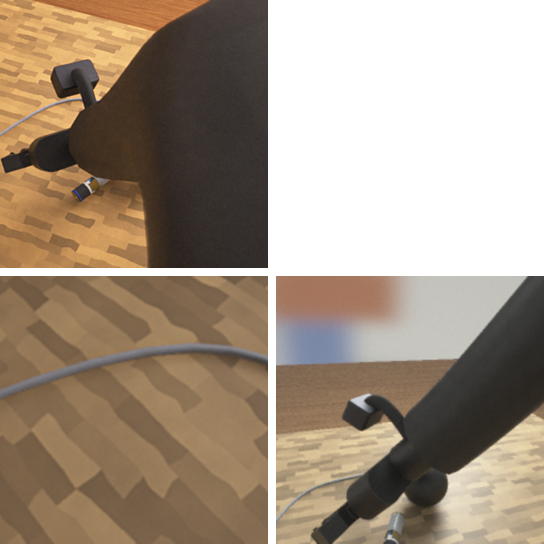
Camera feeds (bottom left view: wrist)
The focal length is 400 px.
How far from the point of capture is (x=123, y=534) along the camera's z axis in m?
0.151

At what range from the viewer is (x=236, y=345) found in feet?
0.619

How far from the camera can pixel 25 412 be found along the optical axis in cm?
18.3

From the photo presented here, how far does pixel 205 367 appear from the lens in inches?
7.26

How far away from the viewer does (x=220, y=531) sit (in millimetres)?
148
